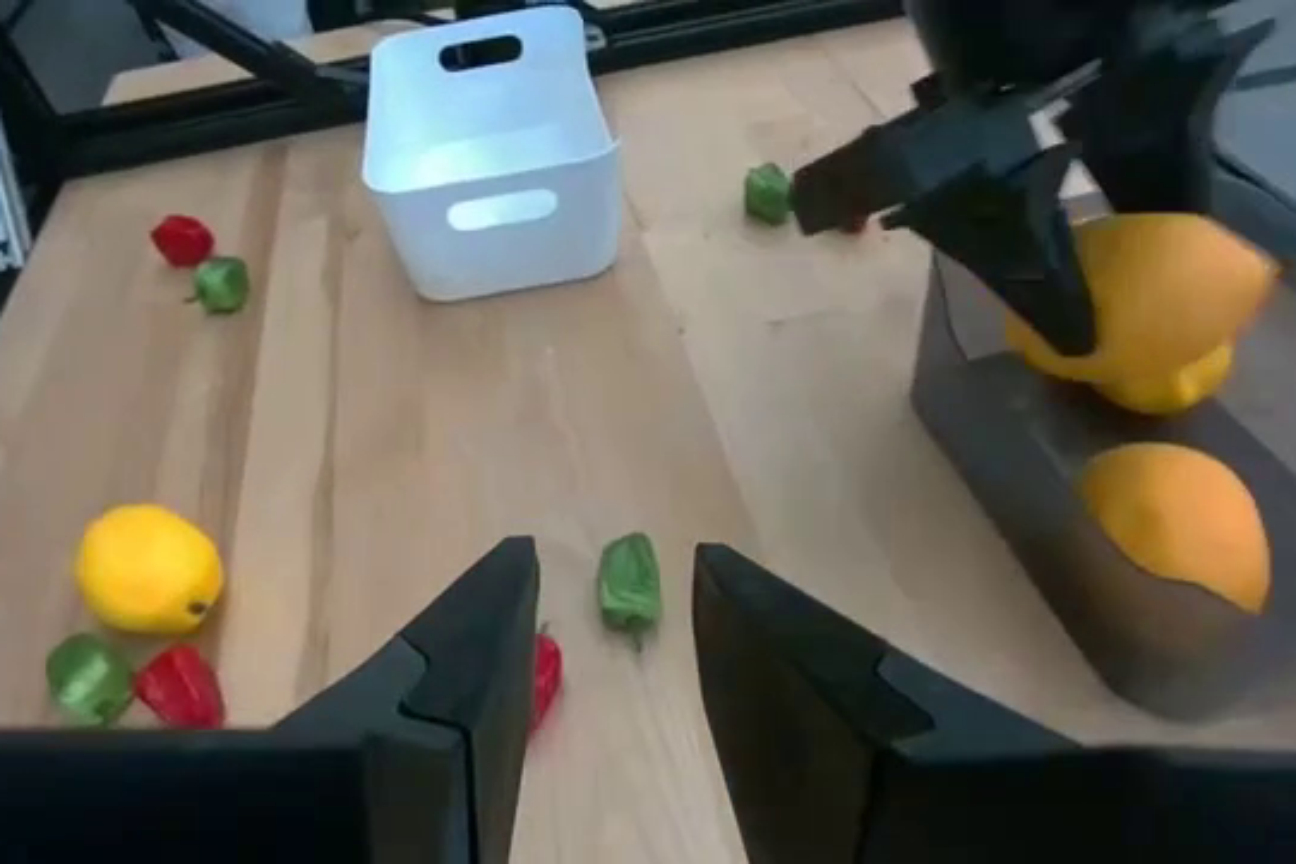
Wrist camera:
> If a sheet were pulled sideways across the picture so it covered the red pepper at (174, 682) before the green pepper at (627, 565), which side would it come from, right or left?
left
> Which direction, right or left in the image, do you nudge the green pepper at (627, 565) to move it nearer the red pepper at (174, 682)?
left
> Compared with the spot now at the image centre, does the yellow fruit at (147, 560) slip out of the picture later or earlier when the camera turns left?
later
